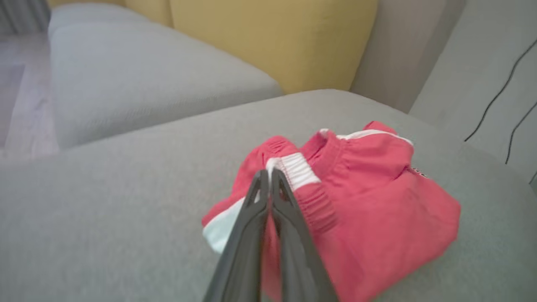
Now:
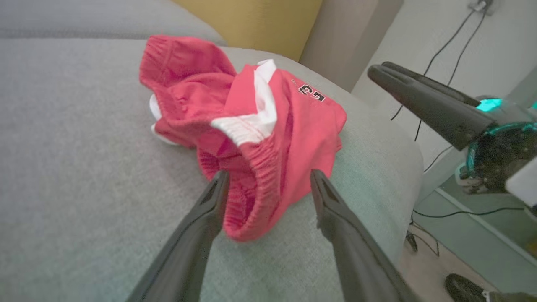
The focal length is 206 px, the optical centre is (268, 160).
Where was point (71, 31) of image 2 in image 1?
[151, 109]
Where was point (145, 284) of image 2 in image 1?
on the gripper
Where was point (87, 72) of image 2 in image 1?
[190, 183]
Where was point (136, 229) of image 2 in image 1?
out of view
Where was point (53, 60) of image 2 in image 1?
[156, 172]
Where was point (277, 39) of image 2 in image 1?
[330, 70]
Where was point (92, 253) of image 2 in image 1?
out of view
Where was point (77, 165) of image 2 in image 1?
out of view
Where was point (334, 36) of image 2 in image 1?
[391, 54]
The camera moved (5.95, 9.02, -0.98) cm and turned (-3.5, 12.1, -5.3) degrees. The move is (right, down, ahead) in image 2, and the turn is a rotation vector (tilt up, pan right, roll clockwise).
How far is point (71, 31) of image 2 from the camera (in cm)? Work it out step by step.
Match in image 1: (151, 109)
Lens distortion: too large to triangulate
Estimated depth ≈ 36.4 cm
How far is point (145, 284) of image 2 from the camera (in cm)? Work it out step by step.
Match in image 1: it moves with the camera, so can't triangulate
Estimated depth ≈ 5.5 cm
